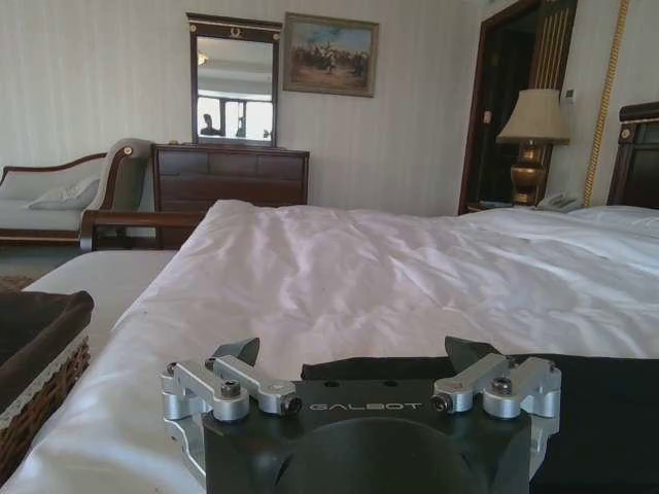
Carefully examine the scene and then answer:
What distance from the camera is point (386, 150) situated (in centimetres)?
374.3

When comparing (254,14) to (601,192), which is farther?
(254,14)

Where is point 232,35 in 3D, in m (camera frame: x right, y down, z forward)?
(-0.797, -1.740, 3.233)

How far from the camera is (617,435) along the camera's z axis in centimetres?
34.3

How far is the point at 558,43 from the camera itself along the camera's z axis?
2.665 meters

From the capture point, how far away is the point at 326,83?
350.8cm

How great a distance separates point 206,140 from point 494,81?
8.410ft

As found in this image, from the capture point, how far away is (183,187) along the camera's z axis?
302.6 cm

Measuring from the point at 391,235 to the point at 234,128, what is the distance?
102.46 inches

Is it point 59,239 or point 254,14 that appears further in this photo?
point 254,14

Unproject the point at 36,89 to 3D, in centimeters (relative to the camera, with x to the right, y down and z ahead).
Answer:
(-227.7, -126.3, 310.7)

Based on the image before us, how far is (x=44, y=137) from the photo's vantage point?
3191 mm

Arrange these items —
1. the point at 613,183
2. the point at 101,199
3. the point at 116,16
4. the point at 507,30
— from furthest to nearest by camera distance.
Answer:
the point at 507,30
the point at 116,16
the point at 101,199
the point at 613,183

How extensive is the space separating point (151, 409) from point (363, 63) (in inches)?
145.27

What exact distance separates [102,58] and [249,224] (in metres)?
2.835

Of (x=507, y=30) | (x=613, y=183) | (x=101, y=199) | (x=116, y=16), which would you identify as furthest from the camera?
(x=507, y=30)

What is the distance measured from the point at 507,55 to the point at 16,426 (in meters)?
4.101

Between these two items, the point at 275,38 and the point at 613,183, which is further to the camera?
the point at 275,38

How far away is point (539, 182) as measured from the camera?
2639mm

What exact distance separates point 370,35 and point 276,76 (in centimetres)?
89.1

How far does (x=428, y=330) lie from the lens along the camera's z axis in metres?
0.543

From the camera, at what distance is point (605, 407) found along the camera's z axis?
1.238ft

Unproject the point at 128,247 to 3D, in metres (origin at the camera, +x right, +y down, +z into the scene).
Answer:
(-1.699, -0.042, 3.378)
